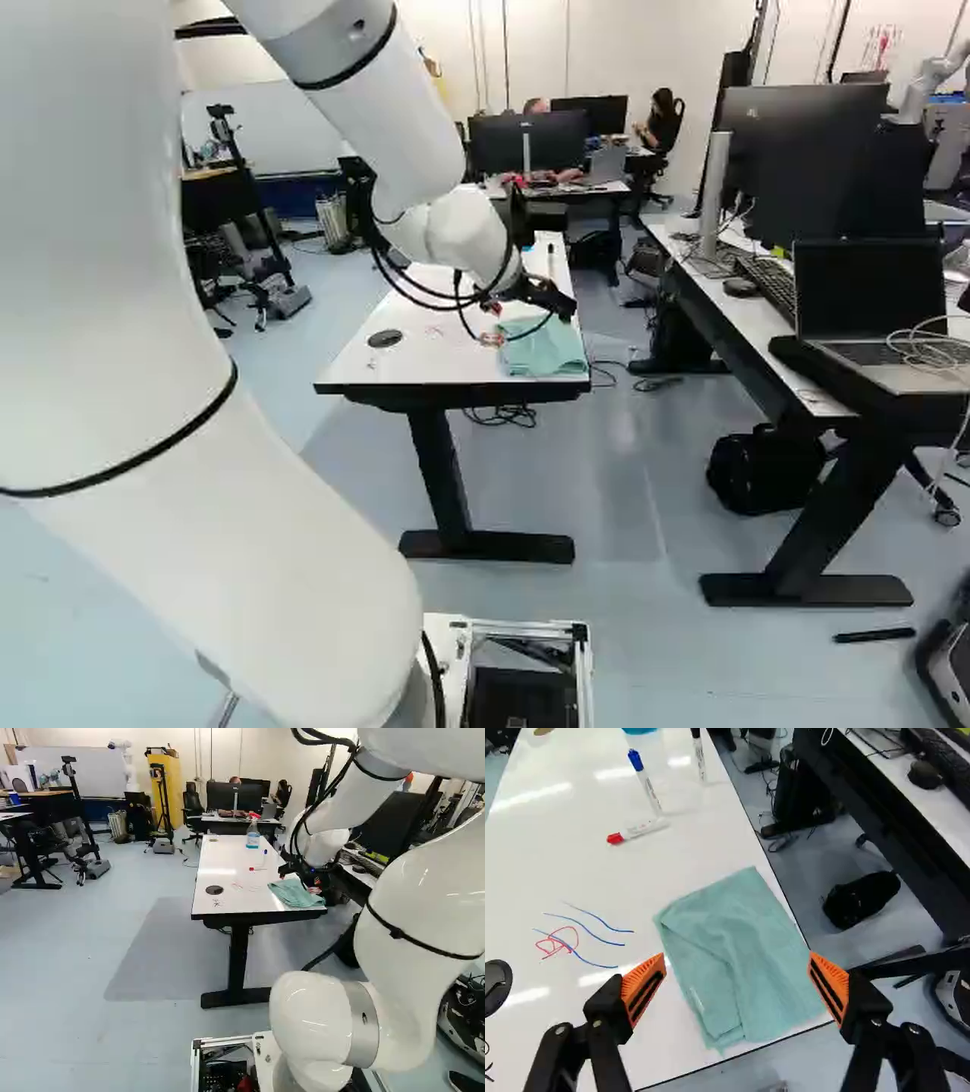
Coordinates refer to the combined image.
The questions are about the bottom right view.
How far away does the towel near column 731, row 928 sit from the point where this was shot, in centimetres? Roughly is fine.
27
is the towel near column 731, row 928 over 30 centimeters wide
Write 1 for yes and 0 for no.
0
